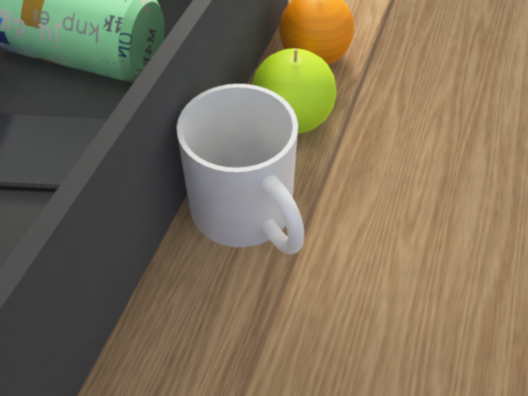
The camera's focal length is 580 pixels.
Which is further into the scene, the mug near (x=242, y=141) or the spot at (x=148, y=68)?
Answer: mug near (x=242, y=141)
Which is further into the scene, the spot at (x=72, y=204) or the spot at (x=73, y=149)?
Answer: spot at (x=73, y=149)
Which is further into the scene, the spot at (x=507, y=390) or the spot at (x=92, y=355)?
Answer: spot at (x=507, y=390)
